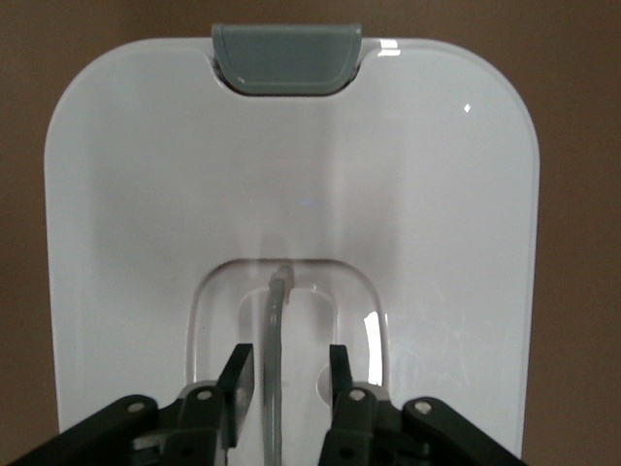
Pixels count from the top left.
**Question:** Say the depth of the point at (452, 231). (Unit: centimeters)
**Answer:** around 17.2 centimeters

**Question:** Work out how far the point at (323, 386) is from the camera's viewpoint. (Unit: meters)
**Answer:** around 0.185 meters

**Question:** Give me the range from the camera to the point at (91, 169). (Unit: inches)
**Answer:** around 6.8 inches

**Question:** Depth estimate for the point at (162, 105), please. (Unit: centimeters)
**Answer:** around 16.9 centimeters

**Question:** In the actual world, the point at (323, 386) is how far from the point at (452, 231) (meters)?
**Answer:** around 0.097 meters

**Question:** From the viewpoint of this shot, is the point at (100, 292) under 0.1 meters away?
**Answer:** no

